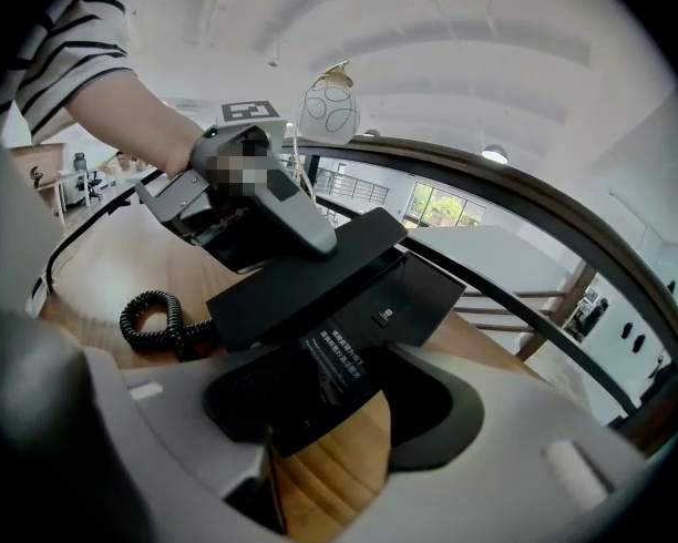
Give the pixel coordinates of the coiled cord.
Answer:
(156, 321)

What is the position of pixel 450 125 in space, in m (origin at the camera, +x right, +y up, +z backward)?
(3.130, 4.053, -3.211)

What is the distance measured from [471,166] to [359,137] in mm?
328

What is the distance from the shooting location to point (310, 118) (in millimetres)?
234

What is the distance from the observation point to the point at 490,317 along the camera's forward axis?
136.4 centimetres

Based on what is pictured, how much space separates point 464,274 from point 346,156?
481mm

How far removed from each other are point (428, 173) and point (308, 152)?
20.05 inches

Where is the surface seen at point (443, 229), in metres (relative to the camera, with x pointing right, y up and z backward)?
(1.117, 0.435, -1.583)

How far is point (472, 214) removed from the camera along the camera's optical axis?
15.584 ft

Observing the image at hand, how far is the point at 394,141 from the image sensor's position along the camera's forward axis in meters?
0.344

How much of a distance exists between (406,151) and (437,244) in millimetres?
1550

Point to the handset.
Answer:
(308, 275)

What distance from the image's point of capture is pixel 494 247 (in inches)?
49.87

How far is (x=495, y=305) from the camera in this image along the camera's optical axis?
4.352 feet

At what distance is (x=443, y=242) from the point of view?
1570 millimetres

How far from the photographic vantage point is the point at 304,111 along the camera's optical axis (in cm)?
22.7
